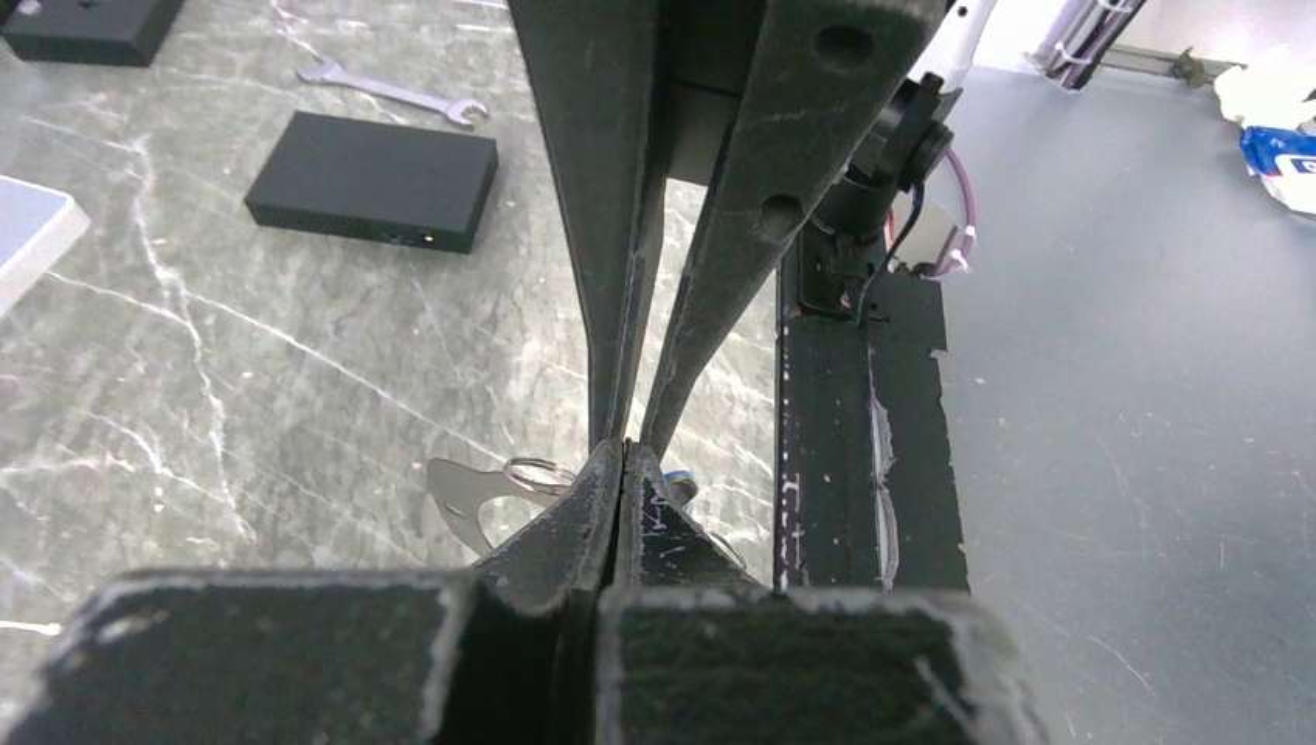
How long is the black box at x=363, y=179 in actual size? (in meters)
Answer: I'd say 0.164m.
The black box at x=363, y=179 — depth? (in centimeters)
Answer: It's roughly 49.1cm from the lens.
